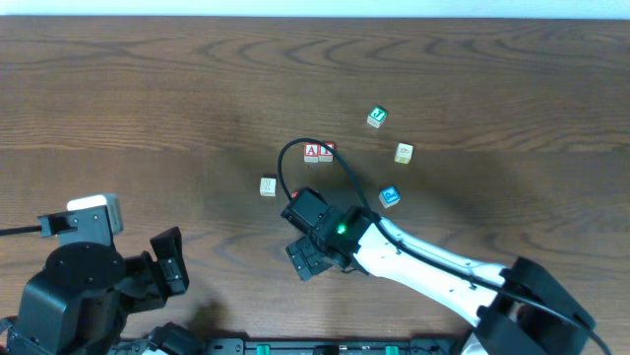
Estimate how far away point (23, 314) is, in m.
0.321
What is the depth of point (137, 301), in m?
0.465
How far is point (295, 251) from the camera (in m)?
0.765
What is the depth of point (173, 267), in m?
0.473
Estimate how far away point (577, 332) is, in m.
0.444
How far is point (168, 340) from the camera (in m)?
0.682
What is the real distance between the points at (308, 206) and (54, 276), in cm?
36.4
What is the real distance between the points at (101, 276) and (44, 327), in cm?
4.9
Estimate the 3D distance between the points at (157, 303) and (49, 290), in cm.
16.4
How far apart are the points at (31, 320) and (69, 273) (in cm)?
4.0
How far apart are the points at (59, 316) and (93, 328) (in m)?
0.042
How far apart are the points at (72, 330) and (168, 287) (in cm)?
15.3
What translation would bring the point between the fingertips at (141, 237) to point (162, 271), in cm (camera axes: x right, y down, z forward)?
5.1, 2.7, -7.3
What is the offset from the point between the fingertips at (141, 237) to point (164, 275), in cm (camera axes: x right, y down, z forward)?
5.2, 3.1, -7.1
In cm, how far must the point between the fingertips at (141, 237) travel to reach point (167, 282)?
9.5
